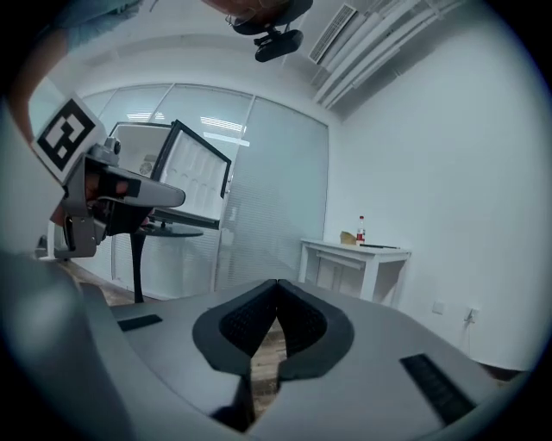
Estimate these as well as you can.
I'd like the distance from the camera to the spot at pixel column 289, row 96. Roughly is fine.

1.5 metres

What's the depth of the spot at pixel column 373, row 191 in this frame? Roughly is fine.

1.1 metres

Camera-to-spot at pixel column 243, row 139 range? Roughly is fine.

1.2 metres

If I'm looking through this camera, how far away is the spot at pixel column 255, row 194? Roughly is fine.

1.2 metres

